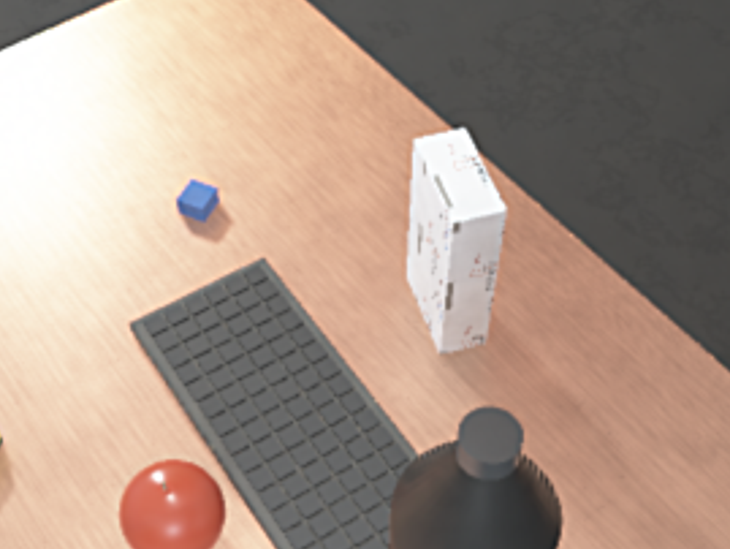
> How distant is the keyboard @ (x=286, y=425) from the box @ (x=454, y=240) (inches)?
7.6 in
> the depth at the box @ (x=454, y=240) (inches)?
31.3 in
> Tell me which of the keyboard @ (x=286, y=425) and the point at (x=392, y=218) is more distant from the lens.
The point at (x=392, y=218)
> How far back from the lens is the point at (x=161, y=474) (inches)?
29.8 in
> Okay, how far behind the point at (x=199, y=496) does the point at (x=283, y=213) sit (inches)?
9.9 in
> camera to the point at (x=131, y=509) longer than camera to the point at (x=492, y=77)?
Nope
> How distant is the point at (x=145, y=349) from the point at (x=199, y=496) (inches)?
7.2 in
